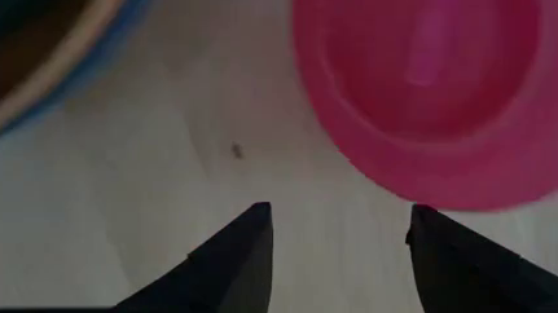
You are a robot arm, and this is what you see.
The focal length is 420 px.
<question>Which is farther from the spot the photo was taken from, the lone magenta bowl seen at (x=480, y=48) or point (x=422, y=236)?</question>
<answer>I'd go with the lone magenta bowl seen at (x=480, y=48).</answer>
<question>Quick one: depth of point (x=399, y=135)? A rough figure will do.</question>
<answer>I'd say 17 centimeters.</answer>
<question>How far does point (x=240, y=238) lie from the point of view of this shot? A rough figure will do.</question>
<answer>Roughly 8 centimeters.</answer>
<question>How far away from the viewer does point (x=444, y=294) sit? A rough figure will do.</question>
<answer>That's 8 centimeters.</answer>
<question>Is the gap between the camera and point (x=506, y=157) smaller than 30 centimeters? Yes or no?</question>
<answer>Yes.</answer>
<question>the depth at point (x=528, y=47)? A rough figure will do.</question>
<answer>Close to 17 centimeters.</answer>
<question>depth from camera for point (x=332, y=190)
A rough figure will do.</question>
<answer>18 centimeters from the camera.</answer>
